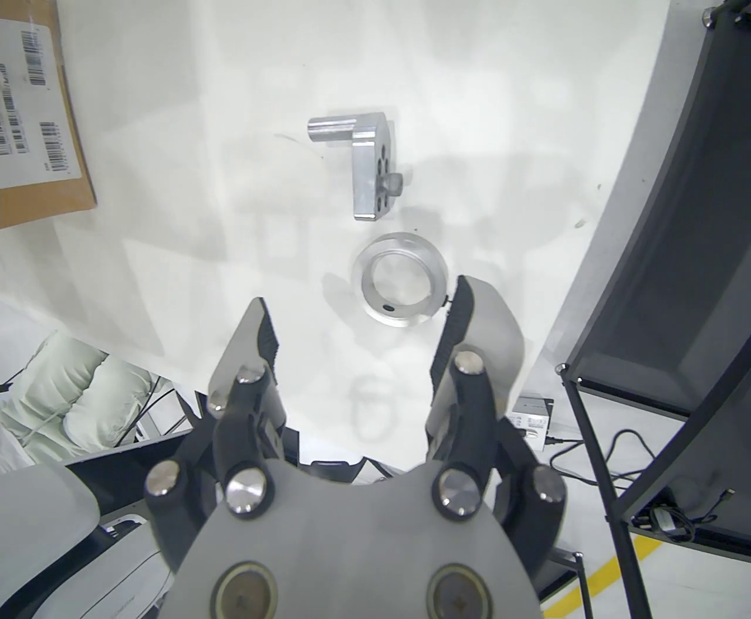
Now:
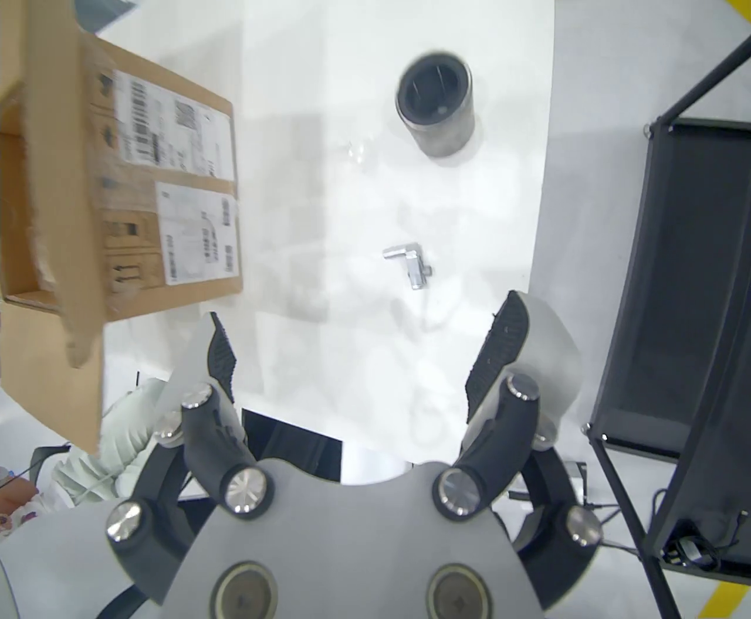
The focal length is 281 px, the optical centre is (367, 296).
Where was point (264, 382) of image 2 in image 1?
[161, 341]
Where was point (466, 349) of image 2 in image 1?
hidden
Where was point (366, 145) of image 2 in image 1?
out of view
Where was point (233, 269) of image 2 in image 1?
[68, 167]
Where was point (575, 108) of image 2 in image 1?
out of view
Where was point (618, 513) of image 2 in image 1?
[580, 446]
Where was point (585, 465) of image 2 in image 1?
[553, 402]
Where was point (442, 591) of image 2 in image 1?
on the gripper
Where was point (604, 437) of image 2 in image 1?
[579, 380]
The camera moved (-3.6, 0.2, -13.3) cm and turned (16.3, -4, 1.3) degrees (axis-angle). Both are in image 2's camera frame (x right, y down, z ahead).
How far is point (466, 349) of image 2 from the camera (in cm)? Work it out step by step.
Same point in image 1: hidden, so can't triangulate
Estimated depth ≈ 27.4 cm
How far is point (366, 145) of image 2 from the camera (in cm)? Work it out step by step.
Same point in image 1: out of view, so can't triangulate
Estimated depth ≈ 27.5 cm
